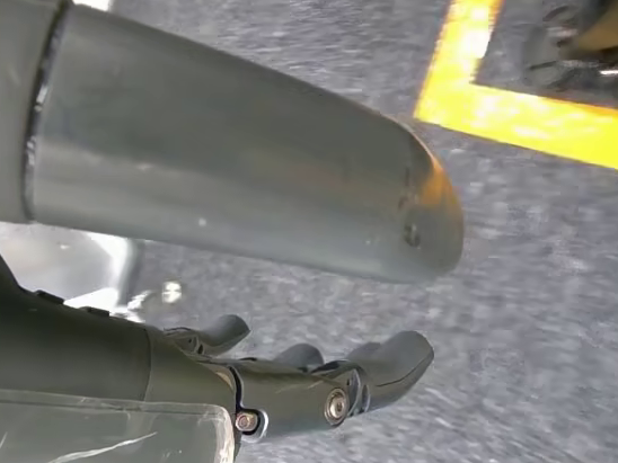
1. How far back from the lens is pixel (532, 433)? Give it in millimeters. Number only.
525
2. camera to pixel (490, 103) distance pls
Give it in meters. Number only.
0.575
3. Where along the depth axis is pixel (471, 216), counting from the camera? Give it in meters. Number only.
0.581
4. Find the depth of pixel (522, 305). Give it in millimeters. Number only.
539
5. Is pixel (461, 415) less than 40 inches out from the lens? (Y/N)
Y
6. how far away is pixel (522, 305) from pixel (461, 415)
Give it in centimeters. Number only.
15.0
